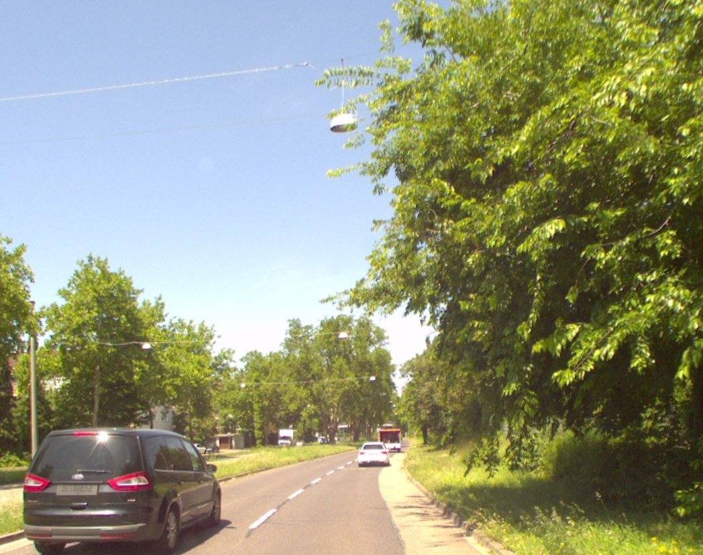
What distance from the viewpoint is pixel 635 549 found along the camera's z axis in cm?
676

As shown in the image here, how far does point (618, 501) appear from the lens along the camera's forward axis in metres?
11.0

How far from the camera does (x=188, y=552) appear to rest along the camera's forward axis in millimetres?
8326

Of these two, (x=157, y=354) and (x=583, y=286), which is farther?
(x=157, y=354)

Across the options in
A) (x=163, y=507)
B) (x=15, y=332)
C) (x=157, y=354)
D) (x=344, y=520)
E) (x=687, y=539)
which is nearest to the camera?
(x=687, y=539)

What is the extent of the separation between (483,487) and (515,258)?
884 cm

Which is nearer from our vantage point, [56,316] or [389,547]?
[389,547]

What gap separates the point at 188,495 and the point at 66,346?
36.9m

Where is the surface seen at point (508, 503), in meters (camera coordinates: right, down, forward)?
(2.65, 3.74, 10.57)

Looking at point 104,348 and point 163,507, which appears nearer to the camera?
point 163,507

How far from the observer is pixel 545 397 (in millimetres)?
10411

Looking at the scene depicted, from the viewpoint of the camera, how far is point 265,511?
1370cm

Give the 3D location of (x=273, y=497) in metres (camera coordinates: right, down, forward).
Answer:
(-2.20, 5.97, 17.22)

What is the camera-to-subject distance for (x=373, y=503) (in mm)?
15476

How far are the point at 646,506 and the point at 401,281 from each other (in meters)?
5.54

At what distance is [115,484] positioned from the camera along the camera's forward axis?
7.01 m

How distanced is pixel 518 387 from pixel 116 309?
37.1m

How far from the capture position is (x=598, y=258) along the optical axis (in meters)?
8.31

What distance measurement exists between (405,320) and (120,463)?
7.77 m

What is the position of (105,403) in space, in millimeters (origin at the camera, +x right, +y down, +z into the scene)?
(-17923, 8842, 45924)

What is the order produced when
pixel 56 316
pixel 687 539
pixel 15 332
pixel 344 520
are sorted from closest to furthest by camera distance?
pixel 687 539, pixel 344 520, pixel 15 332, pixel 56 316

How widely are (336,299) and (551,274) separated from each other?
538 centimetres

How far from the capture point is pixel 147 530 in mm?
7315
